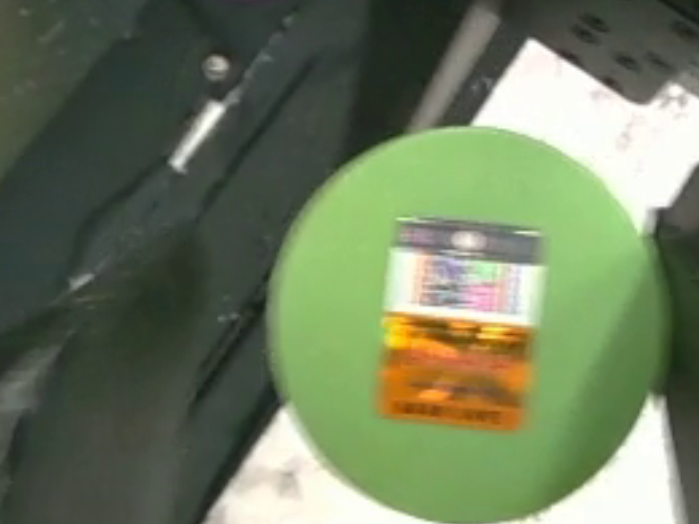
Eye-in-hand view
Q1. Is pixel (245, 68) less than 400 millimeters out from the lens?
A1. No

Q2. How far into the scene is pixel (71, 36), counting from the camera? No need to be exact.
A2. 497 millimeters

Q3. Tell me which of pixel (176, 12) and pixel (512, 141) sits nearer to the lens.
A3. Pixel (512, 141)

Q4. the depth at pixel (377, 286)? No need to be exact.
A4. 132 millimeters

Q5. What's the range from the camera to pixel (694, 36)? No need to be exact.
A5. 176 millimeters

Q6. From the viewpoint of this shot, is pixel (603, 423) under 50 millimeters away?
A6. No

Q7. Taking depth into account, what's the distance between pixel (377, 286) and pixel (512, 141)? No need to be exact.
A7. 25 millimeters

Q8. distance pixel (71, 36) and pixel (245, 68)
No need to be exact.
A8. 83 millimeters

